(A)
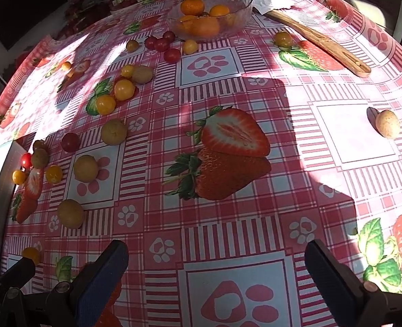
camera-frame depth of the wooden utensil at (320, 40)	210 mm
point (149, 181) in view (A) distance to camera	167 mm
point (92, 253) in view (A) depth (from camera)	147 mm
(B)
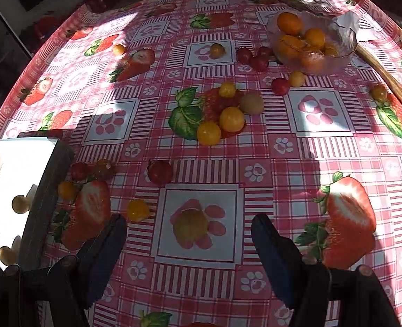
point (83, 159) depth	234 mm
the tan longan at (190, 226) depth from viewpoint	156 mm
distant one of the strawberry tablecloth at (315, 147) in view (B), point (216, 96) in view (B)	point (216, 96) in view (B)
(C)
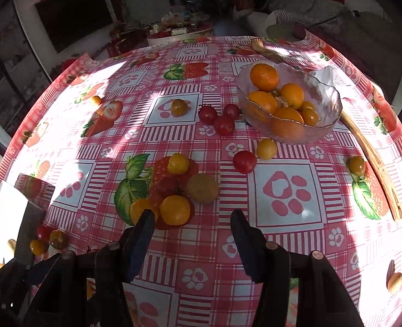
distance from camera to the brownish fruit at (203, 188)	129 mm
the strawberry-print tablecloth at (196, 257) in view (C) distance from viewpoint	116 mm
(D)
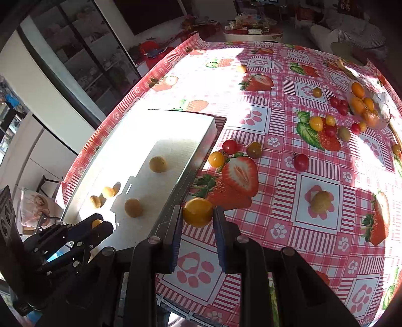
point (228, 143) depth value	204 mm
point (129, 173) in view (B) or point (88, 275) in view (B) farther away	point (129, 173) in view (B)
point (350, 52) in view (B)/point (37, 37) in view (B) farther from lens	point (37, 37) in view (B)
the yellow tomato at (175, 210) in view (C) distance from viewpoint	120 mm
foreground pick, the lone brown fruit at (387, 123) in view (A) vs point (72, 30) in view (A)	the lone brown fruit at (387, 123) in view (A)
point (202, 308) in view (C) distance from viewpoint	91 mm
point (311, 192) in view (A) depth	132 mm
